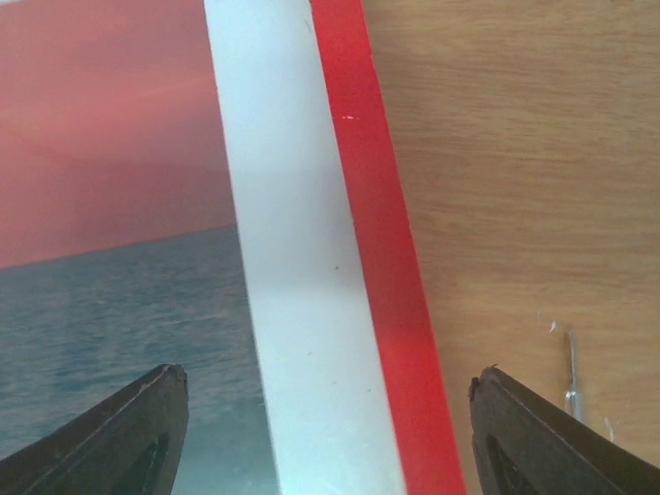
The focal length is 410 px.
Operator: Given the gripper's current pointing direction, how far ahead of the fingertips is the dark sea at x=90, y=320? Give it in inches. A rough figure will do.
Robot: 3
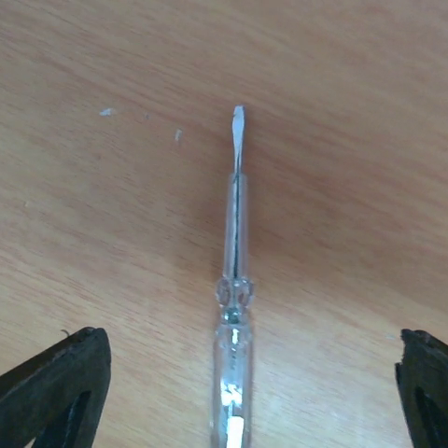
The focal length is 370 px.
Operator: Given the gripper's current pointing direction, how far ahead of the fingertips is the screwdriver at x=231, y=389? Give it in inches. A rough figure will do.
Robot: 1
